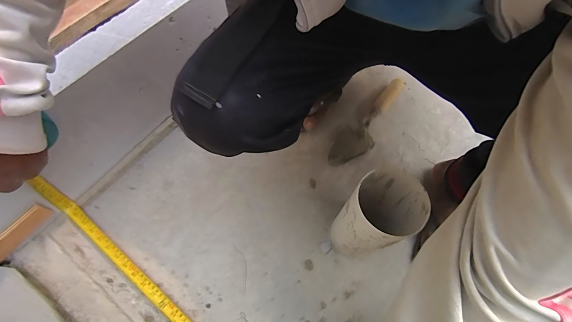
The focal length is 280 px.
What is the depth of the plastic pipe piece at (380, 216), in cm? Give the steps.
Endpoints: (335, 218), (429, 218)
Actual span ≈ 15.0 cm
Span in pixels = 429 − 335 = 94 px
Distance = focal length × actual span ÷ span in pixels = 280 × 15.0 ÷ 94 = 44.7 cm
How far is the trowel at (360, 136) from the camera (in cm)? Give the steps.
Endpoints: (327, 160), (403, 87)
Actual span ≈ 24.2 cm
Span in pixels = √((403 − 327)² + (160 − 87)²) = 105 px
Distance = focal length × actual span ÷ span in pixels = 280 × 24.2 ÷ 105 = 64.5 cm
